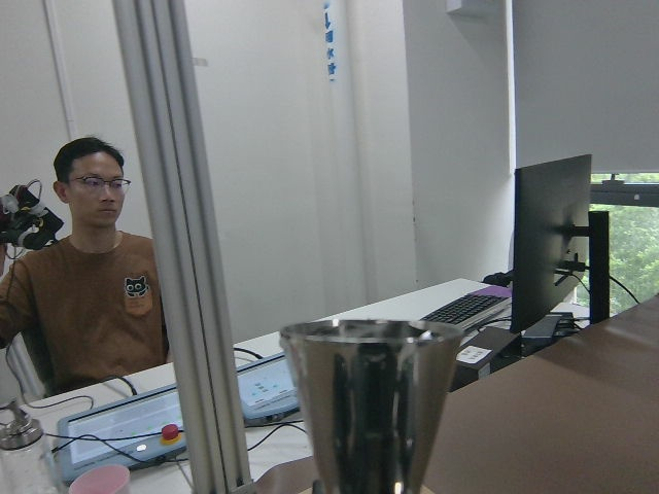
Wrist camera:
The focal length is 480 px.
The surface at x=323, y=195 is how far from the camera? Measure in centimeters.
Answer:
~284 centimetres.
Nearer to camera: the surface at x=478, y=48, or the surface at x=67, y=377?
Answer:
The surface at x=67, y=377.
What's the camera's distance to the surface at x=556, y=135? Measure in centimeters.
Answer:
~251 centimetres.
Give the depth of the surface at x=615, y=34 relative to the camera. Measure in centimeters.
Answer:
~220 centimetres.
Nearer to camera: the surface at x=353, y=230, or the surface at x=168, y=53?
Answer:
The surface at x=168, y=53.
